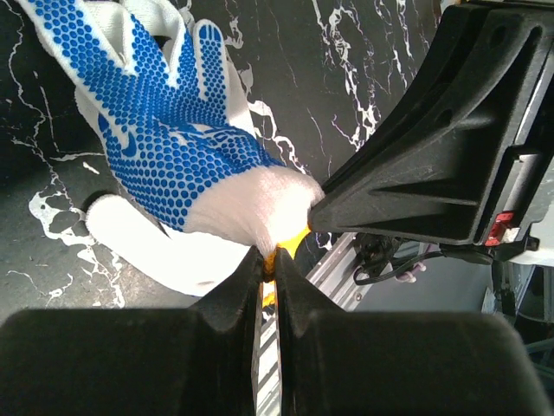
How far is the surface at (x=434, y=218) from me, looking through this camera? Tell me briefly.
It's roughly 17.4 cm from the lens.

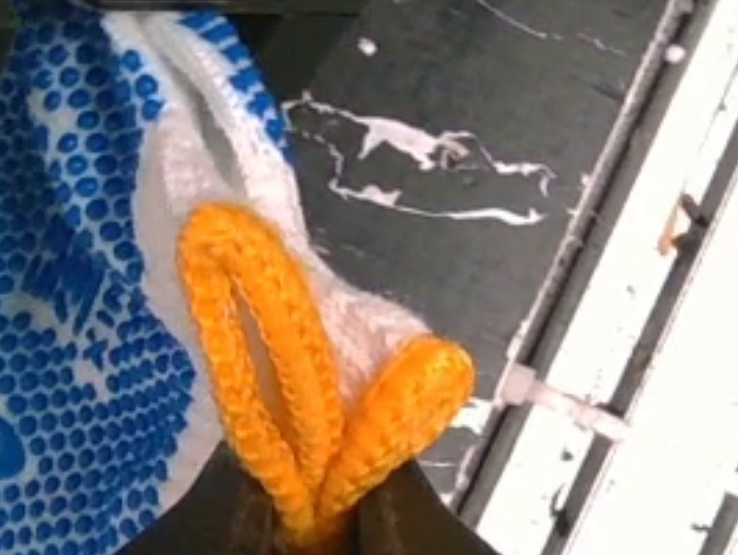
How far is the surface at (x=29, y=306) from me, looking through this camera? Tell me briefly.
It's roughly 20.5 cm from the lens.

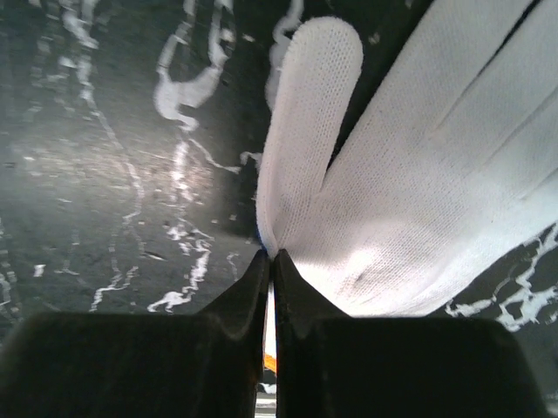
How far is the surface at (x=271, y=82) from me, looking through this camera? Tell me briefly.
It's roughly 12.2 cm from the lens.

